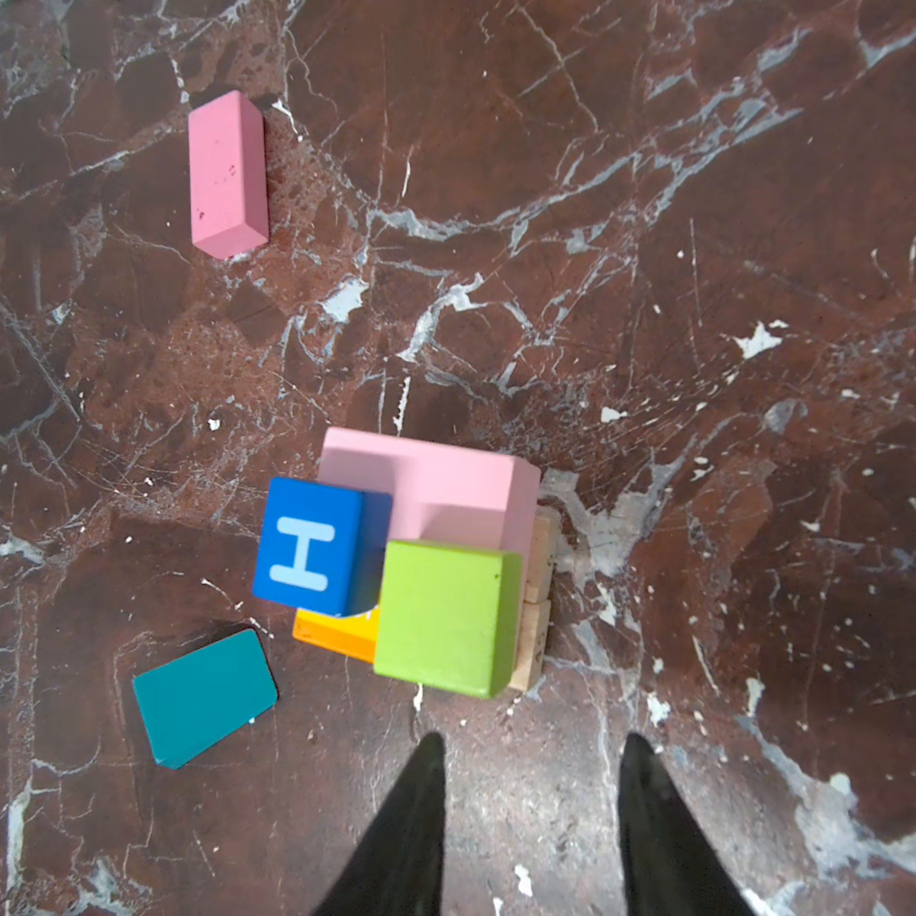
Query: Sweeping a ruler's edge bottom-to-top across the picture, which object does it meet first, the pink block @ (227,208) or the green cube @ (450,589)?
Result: the green cube
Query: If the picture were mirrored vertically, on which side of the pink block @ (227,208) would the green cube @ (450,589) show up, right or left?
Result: right
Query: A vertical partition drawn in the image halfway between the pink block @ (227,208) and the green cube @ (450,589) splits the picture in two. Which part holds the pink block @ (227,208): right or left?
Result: left
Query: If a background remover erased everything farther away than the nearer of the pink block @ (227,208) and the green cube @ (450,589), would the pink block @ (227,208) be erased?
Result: yes
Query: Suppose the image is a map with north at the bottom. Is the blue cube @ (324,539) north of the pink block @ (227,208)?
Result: yes
